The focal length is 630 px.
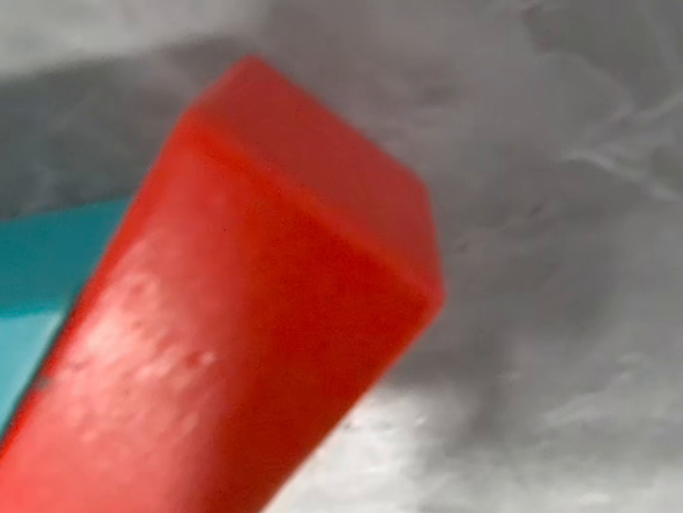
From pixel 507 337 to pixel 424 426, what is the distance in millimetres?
20

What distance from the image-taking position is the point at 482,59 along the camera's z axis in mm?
82

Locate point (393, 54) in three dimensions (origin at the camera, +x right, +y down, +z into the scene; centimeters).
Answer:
(0.6, -2.4, 8.1)

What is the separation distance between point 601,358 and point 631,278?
13mm

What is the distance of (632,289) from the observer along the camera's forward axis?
9.4 centimetres

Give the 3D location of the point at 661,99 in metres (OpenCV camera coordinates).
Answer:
(0.039, -0.018, 0.084)

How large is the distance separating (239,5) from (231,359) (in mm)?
42

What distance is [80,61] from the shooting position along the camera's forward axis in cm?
8.1

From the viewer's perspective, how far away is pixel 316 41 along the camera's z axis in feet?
0.265

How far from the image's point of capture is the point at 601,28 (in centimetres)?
8.0

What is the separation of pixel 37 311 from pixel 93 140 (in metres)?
0.032

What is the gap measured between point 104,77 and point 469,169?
0.050 metres

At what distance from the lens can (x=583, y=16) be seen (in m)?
0.080

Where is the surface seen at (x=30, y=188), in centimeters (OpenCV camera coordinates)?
(-4.6, -0.9, 8.8)

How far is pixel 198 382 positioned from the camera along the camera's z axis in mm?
65

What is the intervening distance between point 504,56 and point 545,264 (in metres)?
0.028

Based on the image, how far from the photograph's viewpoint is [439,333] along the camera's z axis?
0.098 metres

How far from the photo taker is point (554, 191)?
0.089 metres
